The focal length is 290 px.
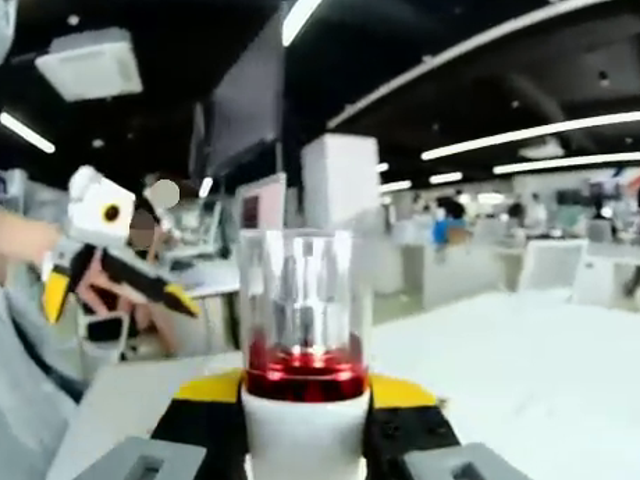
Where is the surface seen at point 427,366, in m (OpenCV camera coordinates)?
(0.193, 0.225, 0.468)

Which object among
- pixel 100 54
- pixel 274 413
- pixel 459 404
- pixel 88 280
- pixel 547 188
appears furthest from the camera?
pixel 547 188

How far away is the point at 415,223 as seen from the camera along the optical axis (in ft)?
10.63

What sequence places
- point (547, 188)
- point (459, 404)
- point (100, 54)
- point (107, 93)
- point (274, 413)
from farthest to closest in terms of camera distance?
1. point (547, 188)
2. point (107, 93)
3. point (100, 54)
4. point (459, 404)
5. point (274, 413)

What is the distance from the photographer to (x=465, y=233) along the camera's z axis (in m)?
2.81

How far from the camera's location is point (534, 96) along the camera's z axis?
2821mm

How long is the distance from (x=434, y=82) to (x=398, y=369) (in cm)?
367.6

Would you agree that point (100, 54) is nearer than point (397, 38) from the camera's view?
Yes

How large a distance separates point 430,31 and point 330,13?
1.01 meters

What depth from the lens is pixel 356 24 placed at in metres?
2.27

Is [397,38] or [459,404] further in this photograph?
[397,38]

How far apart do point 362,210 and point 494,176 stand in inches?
91.09

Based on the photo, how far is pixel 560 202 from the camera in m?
3.21

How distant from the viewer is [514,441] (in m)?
0.23

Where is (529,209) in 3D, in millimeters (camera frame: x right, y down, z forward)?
(3172, -459, 3642)

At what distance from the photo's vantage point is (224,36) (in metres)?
2.19

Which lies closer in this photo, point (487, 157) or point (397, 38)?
point (397, 38)

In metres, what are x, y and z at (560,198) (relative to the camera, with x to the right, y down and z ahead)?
(3.490, -0.599, 3.212)

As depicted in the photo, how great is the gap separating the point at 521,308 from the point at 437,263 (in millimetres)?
2180

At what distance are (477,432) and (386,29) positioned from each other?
10.231 feet

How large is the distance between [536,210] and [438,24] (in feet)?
9.86

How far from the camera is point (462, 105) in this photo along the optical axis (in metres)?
3.53

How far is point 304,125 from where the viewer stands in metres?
4.74
